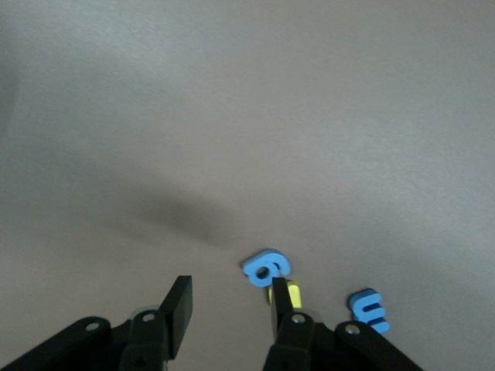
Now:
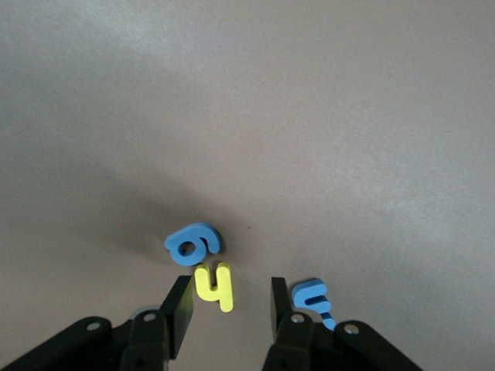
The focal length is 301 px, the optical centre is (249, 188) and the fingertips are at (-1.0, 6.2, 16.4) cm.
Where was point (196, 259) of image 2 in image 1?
[270, 280]
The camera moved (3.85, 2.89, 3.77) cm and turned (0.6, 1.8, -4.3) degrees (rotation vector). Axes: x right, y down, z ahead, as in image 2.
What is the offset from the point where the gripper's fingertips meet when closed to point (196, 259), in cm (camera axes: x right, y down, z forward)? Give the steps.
In image 1: (270, 280)
Lens distortion: small
With the camera's turn undone = (270, 280) rotated by (-0.6, -1.8, 4.3) degrees = (253, 284)
Shift in x = 253 - 196 = 57 px
Pixels from centre = 253 - 249 = 4 px
Depth = (focal length * move right - pixels from centre * move ahead) / shift = (301 * 3.85 - 4 * 3.77) / 57 = (1158.85 - 15.08) / 57 = 1143.77 / 57 = 20.1 cm
Right of the camera = (x - centre x) * depth / focal length = (196 - 249) * 20.1 / 301 = -3.5 cm
Down from the camera = (y - centre y) * depth / focal length = (259 - 188) * 20.1 / 301 = 4.7 cm
Offset = (right, down, depth) - fingertips = (-3.5, 4.7, 20.1) - (-1.0, 6.2, 16.4) = (-2.5, -1.5, 3.7) cm
Between the fingers? no
